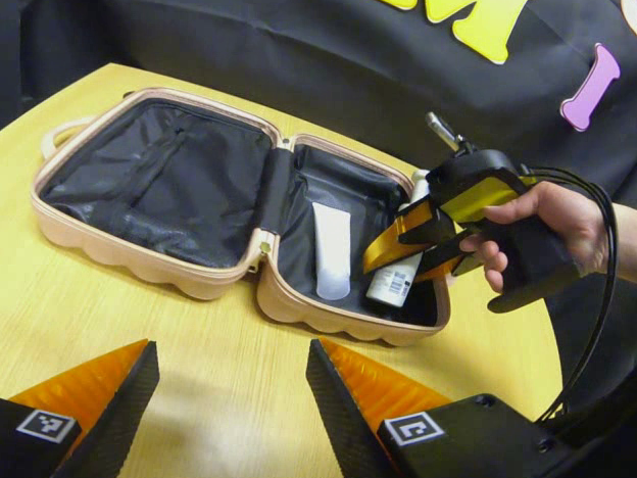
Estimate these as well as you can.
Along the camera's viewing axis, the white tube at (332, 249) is 14.9 inches out.
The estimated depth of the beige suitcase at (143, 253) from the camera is 8.9 inches.
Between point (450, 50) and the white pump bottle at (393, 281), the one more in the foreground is the white pump bottle at (393, 281).
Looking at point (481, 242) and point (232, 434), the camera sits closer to point (232, 434).
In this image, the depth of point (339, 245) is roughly 15.4 inches.
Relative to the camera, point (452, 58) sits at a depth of 21.1 inches.
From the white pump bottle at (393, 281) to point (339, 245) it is 3.4 inches.
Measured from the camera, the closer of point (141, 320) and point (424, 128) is point (141, 320).
